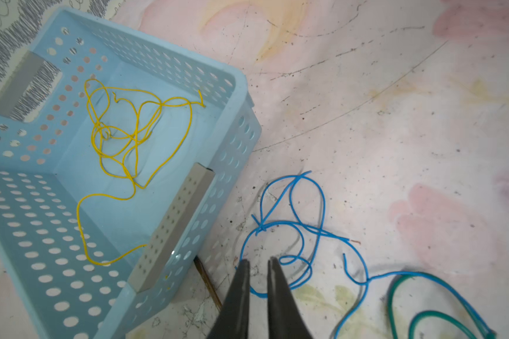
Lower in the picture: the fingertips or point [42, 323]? point [42, 323]
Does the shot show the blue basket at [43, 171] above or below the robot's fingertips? above
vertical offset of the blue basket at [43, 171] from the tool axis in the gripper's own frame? down: 5.3 centimeters
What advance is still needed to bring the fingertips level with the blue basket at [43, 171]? roughly 17.9 centimeters
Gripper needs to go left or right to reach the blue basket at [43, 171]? left
